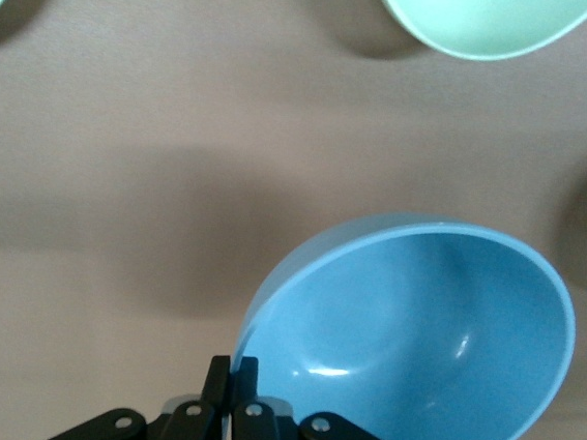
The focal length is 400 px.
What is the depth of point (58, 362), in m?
0.342
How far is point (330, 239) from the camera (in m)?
0.140
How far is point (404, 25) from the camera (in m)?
0.192
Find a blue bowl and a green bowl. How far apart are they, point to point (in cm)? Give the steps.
Blue bowl: at (424, 328), depth ≈ 19.3 cm
Green bowl: at (475, 25), depth ≈ 22.2 cm
Offset in the image plane ≈ 16.8 cm
Depth offset = 22.2 − 19.3 = 2.9 cm
Distance = √(offset in the image plane² + depth offset²) = √(16.8² + 2.9²) = 17.0 cm
